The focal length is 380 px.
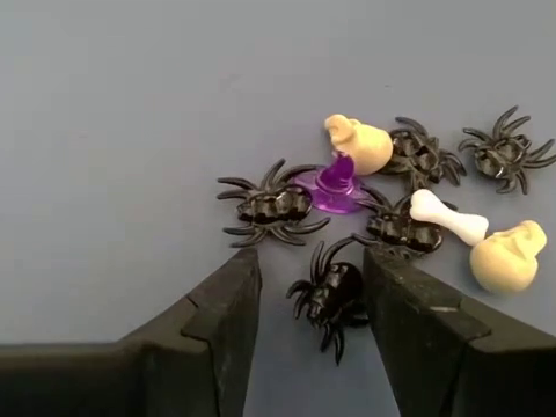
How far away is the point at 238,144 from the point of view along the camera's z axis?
121 mm

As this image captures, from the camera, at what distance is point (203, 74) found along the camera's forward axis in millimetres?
130

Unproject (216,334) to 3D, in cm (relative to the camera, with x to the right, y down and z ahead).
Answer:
(-1.0, 2.1, 6.2)

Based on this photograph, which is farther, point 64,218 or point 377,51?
point 377,51

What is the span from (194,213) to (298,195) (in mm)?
31

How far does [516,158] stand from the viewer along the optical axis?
4.80 inches

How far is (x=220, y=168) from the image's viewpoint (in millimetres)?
117

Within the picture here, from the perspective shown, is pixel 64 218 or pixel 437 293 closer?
pixel 437 293

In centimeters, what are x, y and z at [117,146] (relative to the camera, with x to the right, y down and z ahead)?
(-5.1, -2.0, 11.9)

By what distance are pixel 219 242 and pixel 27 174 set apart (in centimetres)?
6.4

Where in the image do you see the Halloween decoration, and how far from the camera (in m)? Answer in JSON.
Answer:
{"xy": [389, 209], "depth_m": 0.112}

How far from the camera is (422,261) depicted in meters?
0.110

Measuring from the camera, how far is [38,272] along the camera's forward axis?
0.340 ft

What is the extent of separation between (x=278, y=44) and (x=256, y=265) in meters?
0.083

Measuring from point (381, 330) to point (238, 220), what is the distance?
0.049 m

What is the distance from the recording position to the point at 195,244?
108mm

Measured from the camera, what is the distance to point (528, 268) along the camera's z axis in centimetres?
9.9

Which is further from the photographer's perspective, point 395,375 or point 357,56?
point 357,56
